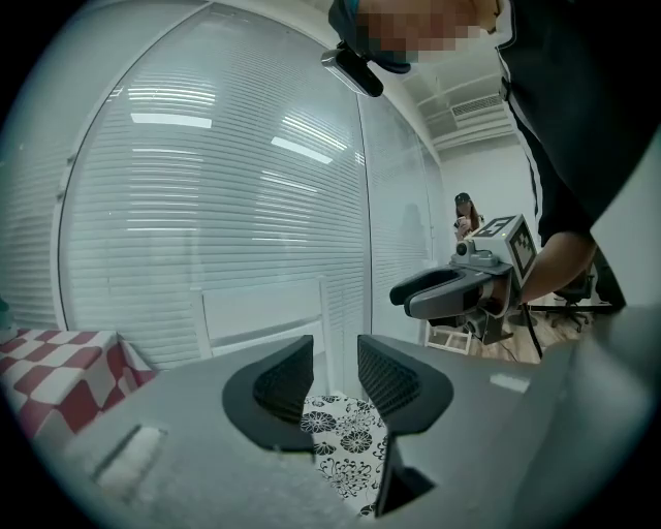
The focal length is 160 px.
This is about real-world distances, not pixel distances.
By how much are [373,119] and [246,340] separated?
1.349 meters

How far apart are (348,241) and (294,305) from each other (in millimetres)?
351

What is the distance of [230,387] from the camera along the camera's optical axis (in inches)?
1.79

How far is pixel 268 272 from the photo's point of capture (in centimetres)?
43.5

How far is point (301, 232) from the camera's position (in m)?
0.506

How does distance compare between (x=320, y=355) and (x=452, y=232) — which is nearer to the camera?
(x=320, y=355)

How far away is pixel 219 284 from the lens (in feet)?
1.140

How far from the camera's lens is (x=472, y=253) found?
0.170 meters

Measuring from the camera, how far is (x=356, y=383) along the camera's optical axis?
716mm

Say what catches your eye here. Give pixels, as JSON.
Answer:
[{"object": "cushion", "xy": [346, 445]}]

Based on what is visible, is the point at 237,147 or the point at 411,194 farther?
the point at 411,194

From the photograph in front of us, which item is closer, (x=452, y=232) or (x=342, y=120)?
(x=342, y=120)

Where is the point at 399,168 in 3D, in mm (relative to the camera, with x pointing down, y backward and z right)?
(-665, -994, 491)

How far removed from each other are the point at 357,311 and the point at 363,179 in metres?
0.645

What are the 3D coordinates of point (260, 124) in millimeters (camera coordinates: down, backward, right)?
(-455, -397, -241)

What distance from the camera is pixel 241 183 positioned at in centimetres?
38.0

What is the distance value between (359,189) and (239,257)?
1.948 ft

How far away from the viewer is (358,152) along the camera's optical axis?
70.0 cm
